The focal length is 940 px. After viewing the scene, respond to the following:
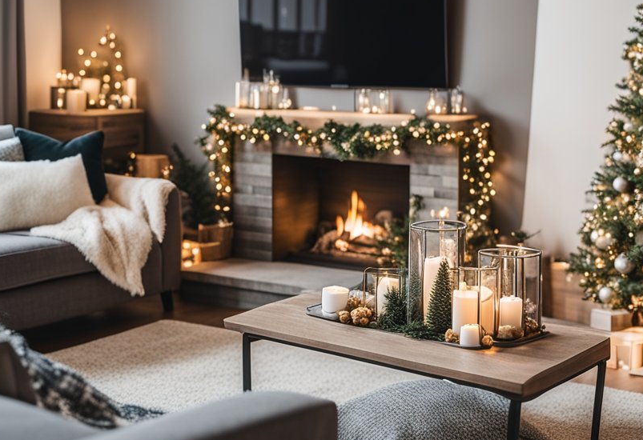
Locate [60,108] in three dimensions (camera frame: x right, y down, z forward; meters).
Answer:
(-1.68, -0.72, 6.06)

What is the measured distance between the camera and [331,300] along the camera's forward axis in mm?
3190

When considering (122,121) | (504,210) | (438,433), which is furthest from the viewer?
(122,121)

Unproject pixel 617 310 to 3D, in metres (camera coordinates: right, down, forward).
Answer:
(1.38, 0.42, 4.35)

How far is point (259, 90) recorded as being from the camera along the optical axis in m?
5.61

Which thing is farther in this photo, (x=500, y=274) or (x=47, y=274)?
(x=47, y=274)

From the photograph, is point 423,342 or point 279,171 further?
point 279,171

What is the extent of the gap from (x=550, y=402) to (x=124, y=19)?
13.1ft

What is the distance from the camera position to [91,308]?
4597 mm

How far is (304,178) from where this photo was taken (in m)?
5.79

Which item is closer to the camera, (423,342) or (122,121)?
(423,342)

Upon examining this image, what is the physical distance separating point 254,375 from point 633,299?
1.77 meters

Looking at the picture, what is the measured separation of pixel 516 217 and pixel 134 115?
2.59 metres

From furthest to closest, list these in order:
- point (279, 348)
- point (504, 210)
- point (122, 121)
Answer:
point (122, 121) → point (504, 210) → point (279, 348)

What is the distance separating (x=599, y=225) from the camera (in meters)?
4.36

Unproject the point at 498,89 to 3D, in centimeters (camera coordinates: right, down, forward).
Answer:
(95, -70, 500)

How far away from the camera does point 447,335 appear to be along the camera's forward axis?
2.86m

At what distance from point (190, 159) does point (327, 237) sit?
1.08 meters

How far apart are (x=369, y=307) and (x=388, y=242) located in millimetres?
1998

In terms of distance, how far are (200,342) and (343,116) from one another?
5.04 ft

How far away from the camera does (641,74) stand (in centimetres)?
422

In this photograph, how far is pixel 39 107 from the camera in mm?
6338

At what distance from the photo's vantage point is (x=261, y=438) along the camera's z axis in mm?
1634
